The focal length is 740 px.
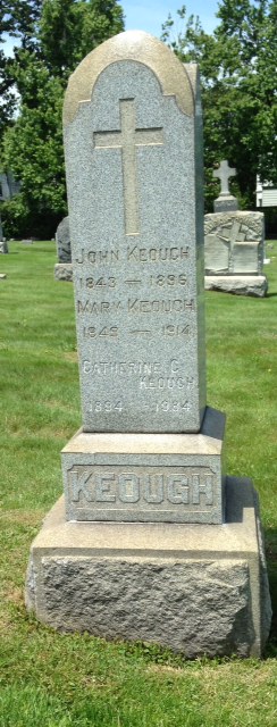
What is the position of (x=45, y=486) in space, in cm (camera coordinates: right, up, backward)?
(-69, -92, -551)

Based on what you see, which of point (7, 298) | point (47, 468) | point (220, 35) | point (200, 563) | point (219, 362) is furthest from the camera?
point (220, 35)

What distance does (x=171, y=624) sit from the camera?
3.46m

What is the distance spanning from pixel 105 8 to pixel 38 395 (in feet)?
119

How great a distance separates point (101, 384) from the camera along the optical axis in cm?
379

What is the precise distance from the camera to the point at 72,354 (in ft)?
30.9

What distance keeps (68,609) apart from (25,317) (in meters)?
8.47

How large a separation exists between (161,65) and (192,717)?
9.14ft

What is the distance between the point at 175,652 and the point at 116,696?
492 millimetres

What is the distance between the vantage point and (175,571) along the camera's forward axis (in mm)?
3385

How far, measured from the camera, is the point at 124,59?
11.1 ft

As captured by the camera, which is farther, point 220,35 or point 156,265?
point 220,35

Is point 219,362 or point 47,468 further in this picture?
point 219,362

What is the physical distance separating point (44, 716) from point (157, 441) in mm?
1373

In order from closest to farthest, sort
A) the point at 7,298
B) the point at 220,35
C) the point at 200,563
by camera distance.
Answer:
the point at 200,563, the point at 7,298, the point at 220,35

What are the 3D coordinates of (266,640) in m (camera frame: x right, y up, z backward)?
(0.60, -1.31, -3.50)

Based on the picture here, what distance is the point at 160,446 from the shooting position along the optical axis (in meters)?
3.66

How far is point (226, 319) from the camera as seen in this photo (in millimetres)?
11805

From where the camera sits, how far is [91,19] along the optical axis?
35156 millimetres

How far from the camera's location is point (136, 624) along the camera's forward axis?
138 inches

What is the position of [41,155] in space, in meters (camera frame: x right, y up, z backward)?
(-4.48, 9.62, -34.22)

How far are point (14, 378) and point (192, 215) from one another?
491cm

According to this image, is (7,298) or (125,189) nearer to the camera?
(125,189)
